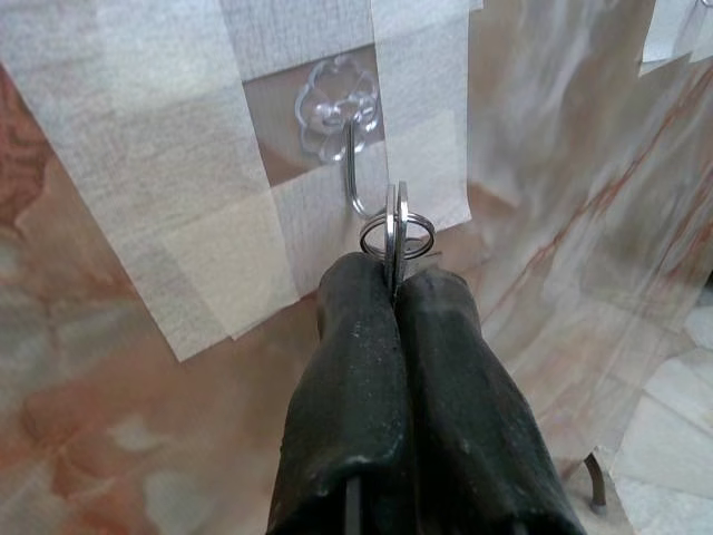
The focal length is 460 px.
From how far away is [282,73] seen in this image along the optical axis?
95 mm

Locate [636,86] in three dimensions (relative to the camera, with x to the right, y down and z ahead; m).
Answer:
(0.128, -0.083, 0.206)

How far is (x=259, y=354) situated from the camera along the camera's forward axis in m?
0.128

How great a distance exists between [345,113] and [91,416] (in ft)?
0.306

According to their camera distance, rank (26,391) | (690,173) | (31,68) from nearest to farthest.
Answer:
(31,68) < (26,391) < (690,173)

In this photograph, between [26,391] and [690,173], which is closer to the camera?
[26,391]

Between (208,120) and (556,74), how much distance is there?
0.128 m

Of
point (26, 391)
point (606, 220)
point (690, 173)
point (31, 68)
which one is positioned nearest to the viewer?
point (31, 68)

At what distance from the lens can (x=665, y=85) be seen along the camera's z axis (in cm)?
22.6

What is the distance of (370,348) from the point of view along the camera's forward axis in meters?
0.067

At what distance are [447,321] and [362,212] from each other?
0.058 metres

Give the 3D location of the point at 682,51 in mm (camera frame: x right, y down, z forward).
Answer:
(160, -106, 220)

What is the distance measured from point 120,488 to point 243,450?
36 millimetres

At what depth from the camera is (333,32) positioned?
98 millimetres

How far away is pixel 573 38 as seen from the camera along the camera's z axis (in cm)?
15.6

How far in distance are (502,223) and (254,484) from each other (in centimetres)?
13.6

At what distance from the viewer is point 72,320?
0.092 m

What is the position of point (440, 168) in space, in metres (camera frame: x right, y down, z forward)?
(0.026, -0.030, 0.141)

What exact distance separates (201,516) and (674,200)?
37.4 cm

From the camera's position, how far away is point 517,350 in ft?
0.864

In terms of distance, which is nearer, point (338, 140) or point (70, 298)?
point (70, 298)

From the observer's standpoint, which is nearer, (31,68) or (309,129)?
(31,68)

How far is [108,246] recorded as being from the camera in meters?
0.089
